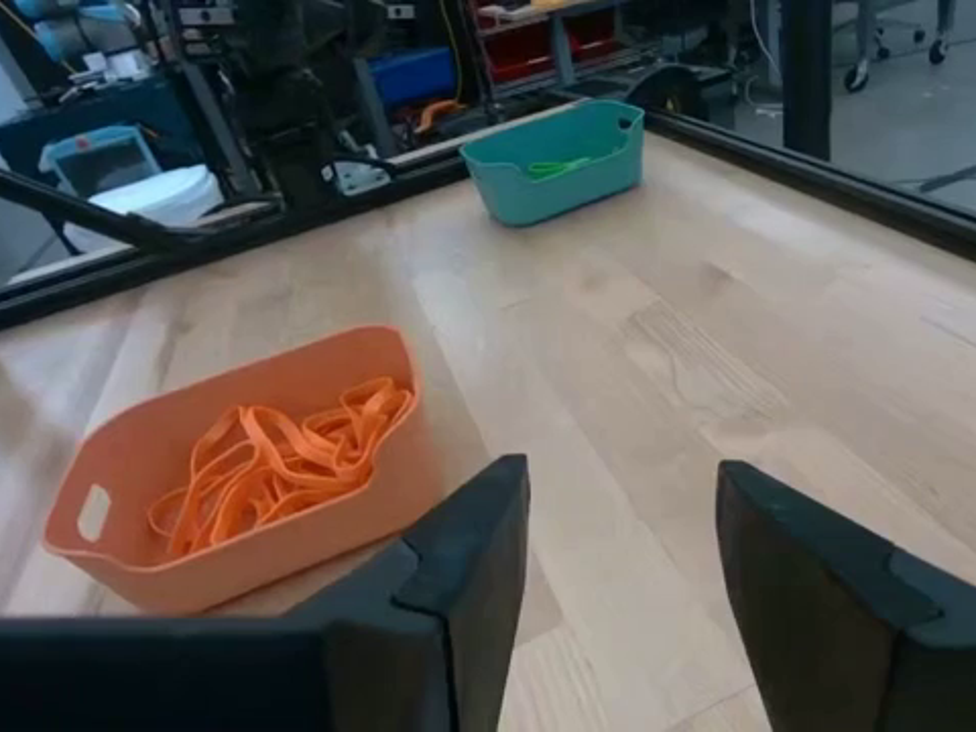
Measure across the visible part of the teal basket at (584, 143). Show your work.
True span ≈ 14.7 cm
Edge pixels: (479, 190), (642, 131)
Span in pixels = √((642 − 479)² + (190 − 131)²) = 173 px
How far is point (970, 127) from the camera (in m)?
2.812
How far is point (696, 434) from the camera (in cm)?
31.0
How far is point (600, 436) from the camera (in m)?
0.323
